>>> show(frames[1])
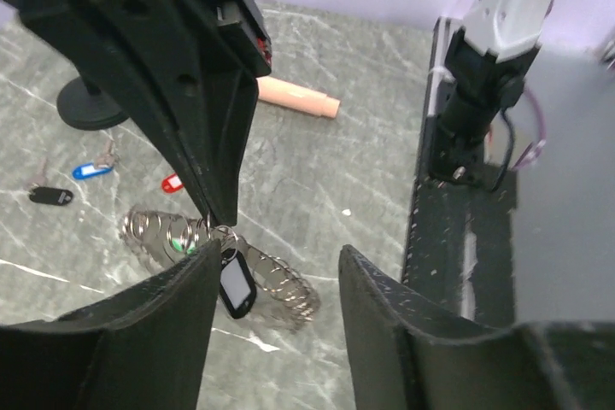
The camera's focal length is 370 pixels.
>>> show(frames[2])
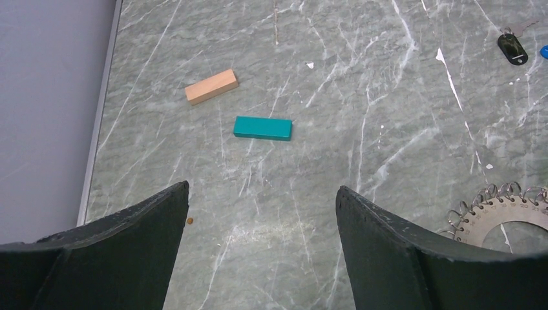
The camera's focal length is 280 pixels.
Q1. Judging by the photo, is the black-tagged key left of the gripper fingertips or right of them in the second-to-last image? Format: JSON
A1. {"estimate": "left"}

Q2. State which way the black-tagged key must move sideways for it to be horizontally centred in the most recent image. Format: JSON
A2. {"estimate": "left"}

